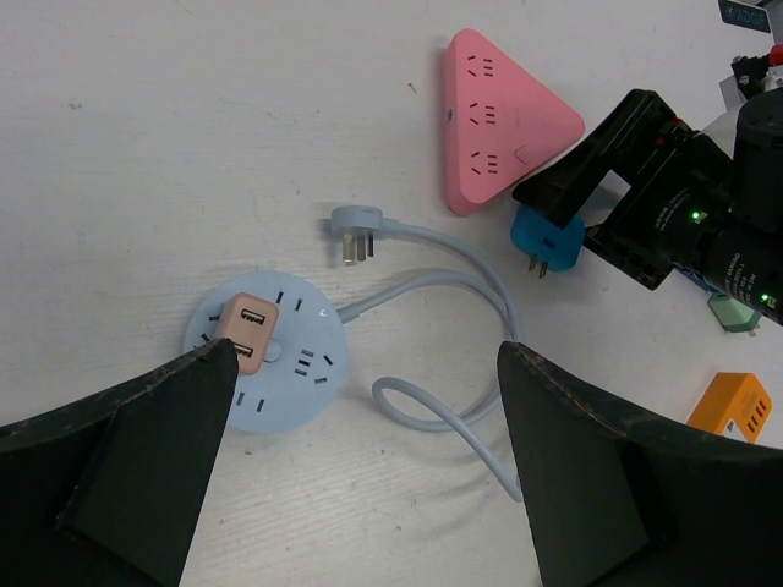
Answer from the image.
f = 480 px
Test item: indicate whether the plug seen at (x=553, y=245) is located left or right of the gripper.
From the hand's current position, the plug seen at (x=553, y=245) is to the right.
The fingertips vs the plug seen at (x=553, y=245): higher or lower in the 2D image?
In the 2D image, the fingertips appear lower than the plug seen at (x=553, y=245).
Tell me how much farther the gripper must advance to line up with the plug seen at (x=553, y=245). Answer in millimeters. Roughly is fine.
Projected onto the approach axis, the distance from the fingertips to the plug seen at (x=553, y=245) comes to 219 millimetres.
